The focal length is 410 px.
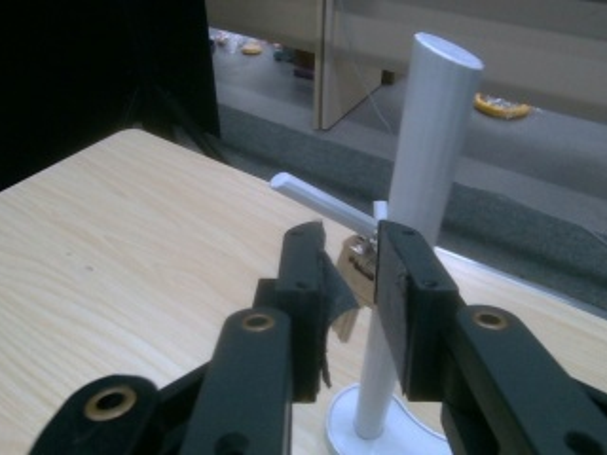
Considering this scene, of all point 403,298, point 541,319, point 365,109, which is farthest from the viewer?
point 365,109

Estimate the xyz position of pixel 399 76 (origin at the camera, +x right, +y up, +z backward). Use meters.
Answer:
(0.511, 0.804, -2.185)

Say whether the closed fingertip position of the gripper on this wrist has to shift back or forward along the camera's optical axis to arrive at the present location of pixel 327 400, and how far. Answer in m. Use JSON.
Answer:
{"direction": "forward", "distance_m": 0.194}

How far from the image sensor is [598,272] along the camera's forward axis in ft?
4.194

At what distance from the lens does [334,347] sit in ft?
1.111

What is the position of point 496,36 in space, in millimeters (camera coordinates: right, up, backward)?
(603, 597, -1271)

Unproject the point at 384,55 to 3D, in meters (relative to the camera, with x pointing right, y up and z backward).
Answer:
(0.298, 0.634, -1.513)

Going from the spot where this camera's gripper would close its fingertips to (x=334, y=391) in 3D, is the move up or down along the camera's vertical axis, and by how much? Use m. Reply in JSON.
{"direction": "down", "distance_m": 0.118}

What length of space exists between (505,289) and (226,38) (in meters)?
2.573

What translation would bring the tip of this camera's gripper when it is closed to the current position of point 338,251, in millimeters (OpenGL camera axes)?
(25, -17, -305)

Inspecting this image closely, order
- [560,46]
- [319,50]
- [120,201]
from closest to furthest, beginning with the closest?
1. [120,201]
2. [560,46]
3. [319,50]

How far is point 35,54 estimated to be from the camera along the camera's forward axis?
1047mm

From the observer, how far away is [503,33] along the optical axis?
4.112ft

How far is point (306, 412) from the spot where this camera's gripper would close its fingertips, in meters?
0.227

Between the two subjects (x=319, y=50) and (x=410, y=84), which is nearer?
(x=410, y=84)

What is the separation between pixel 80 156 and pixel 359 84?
160.6 centimetres

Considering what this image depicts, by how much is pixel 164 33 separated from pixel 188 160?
3.387ft

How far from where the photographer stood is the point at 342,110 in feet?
6.204

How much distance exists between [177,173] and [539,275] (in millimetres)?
1207

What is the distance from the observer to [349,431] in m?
0.277

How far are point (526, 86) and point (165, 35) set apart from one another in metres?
1.185

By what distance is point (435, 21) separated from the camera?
1.342 metres

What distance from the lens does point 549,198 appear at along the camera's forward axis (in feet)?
5.031

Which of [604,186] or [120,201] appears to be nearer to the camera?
[120,201]

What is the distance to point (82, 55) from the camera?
3.789ft

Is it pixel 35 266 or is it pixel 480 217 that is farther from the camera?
pixel 480 217

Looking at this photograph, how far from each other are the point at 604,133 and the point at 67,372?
2269 millimetres
